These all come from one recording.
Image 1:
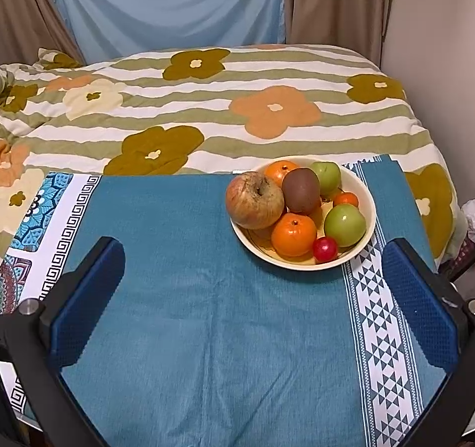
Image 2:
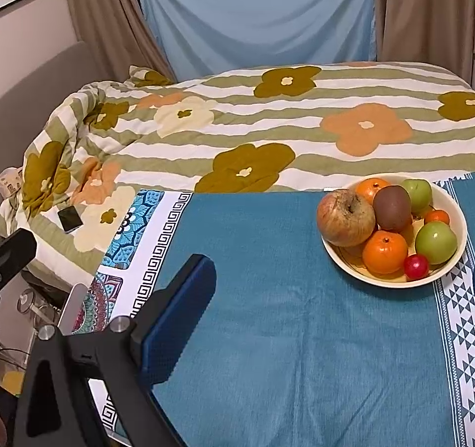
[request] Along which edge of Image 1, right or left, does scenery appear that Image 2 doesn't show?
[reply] right
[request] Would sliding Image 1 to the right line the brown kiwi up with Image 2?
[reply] yes
